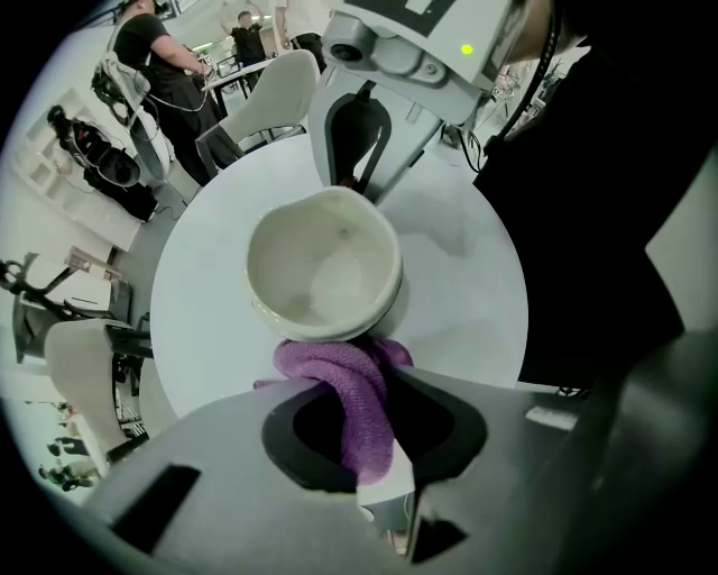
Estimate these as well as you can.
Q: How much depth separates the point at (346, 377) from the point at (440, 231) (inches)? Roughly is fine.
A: approximately 4 inches
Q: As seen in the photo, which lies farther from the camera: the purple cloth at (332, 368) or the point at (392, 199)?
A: the point at (392, 199)
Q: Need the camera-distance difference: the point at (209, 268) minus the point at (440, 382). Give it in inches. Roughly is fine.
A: approximately 3 inches
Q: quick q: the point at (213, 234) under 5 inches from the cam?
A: no
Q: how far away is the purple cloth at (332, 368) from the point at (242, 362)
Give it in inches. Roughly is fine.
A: approximately 5 inches
